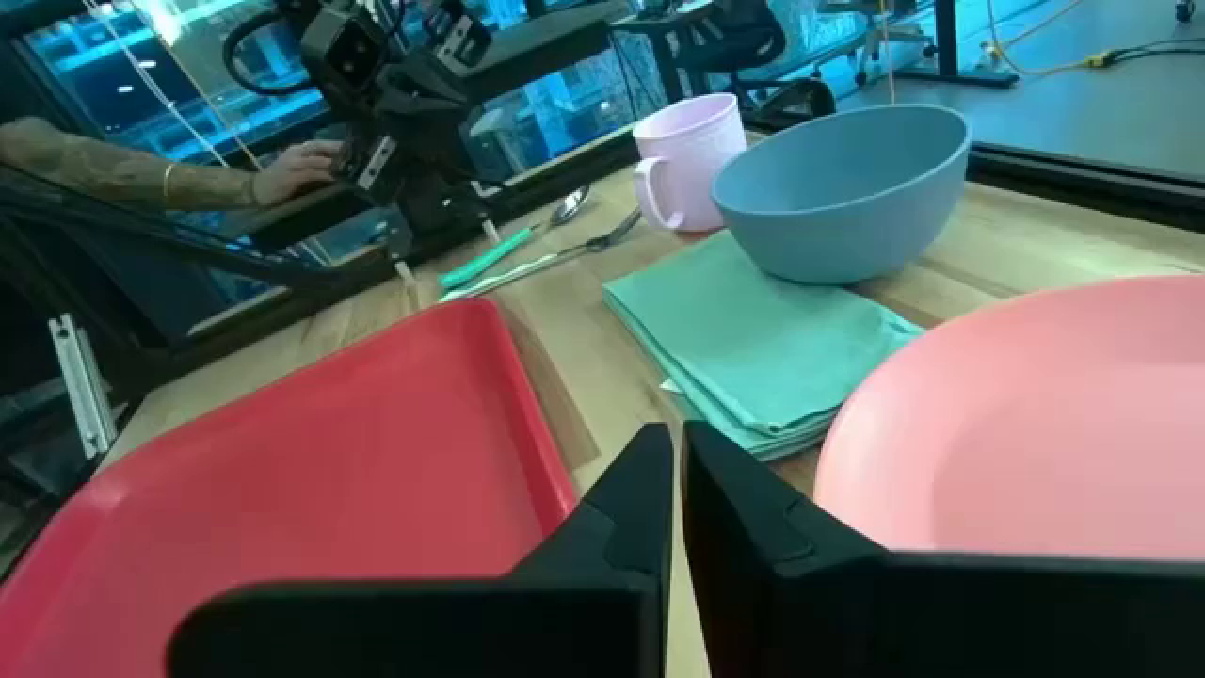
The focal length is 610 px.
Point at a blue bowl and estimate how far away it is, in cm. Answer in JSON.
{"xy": [825, 236], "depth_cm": 32.3}
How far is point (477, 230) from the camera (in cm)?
70.2
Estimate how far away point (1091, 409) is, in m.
0.238
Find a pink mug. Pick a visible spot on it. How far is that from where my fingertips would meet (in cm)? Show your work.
Where the fingertips would meet: pixel (672, 445), depth ~ 10.9 cm
Pink mug: pixel (691, 134), depth ~ 44.4 cm
Ahead = object depth - fingertip depth = 44.4 - 10.9 = 33.5 cm
Right of the fingertips ~ 4.7 cm
Down from the fingertips ~ -17.0 cm
Total distance = sqrt(ahead**2 + right**2 + down**2) = sqrt(33.5**2 + 4.7**2 + (-17.0)**2) = 37.9 cm
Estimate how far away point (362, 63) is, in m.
0.494
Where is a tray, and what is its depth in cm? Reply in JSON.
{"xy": [373, 471], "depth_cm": 38.0}
